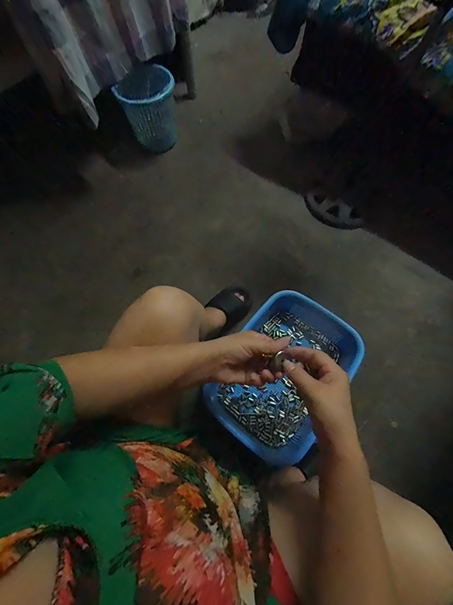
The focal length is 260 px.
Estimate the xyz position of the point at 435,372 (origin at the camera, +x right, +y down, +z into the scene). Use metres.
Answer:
(0.601, 0.200, 0.756)

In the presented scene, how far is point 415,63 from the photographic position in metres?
0.717

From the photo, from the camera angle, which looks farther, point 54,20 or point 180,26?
point 180,26

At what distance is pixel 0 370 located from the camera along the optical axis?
0.981 ft

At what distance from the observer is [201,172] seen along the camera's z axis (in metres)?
1.206

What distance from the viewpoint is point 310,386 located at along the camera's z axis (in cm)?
34.3

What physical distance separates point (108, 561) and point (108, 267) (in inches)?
39.90

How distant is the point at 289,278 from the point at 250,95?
84.5cm

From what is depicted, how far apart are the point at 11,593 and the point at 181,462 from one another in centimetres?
26.9

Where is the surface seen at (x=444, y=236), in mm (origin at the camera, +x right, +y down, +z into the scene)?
(733, -223, 884)

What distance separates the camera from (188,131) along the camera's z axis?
1183 mm

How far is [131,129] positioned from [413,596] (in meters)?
1.401

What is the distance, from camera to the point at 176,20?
98.1 cm

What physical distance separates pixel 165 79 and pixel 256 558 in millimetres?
1424

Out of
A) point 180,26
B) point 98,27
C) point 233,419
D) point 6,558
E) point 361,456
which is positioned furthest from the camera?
point 180,26

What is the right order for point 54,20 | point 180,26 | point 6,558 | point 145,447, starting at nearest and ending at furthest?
point 6,558 < point 145,447 < point 54,20 < point 180,26

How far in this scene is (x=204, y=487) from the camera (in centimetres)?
38.6

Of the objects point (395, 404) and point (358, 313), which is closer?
point (395, 404)

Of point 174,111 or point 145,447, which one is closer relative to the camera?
point 145,447

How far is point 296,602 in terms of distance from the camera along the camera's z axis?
31.0 cm

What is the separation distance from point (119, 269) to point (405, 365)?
1043 mm

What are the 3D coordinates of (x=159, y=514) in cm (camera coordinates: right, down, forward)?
(-7.6, 23.9, 29.7)

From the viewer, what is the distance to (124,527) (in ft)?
0.712
